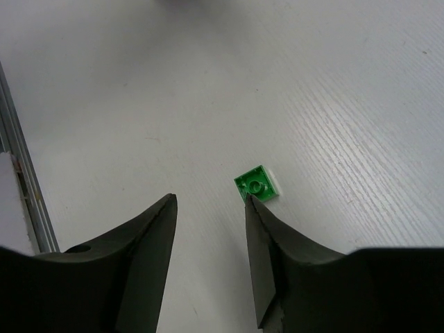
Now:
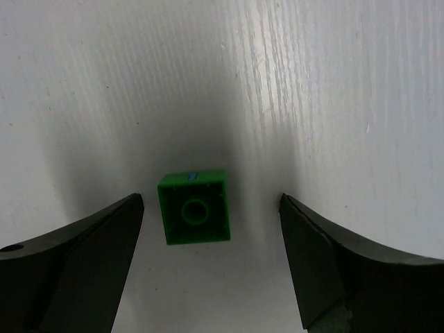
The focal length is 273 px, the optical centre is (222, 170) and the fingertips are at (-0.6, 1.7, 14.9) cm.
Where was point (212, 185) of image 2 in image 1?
[258, 169]
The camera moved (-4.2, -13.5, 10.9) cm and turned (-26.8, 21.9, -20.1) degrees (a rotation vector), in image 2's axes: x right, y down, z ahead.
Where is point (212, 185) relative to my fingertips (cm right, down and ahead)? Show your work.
Same point in image 1: (258, 169)
Lens distortion: small
Without the rotation = (258, 169) rotated by (26.8, -21.9, 20.1) degrees = (173, 25)
Shift in y = 25 - 185 = -160 px
Pixels from centre = 25 - 170 = -145 px
Depth = (focal length * move down - pixels from centre * move ahead) / shift = (273 * (-13.5) - (-145) * 10.9) / (-160) = (-3685.5 - (-1580.5)) / (-160) = -2105 / (-160) = 13.2 cm
Right of the camera = (x - centre x) * depth / focal length = (212 - 222) * 13.2 / 273 = -0.5 cm
Down from the camera = (y - centre y) * depth / focal length = (185 - 170) * 13.2 / 273 = 0.7 cm
From the fingertips = (right, down, depth) - fingertips = (-0.5, 0.7, 13.2) - (-0.6, 1.7, 14.9) = (0.1, -1.0, -1.7) cm
Would closing now pinch that exact spot? no
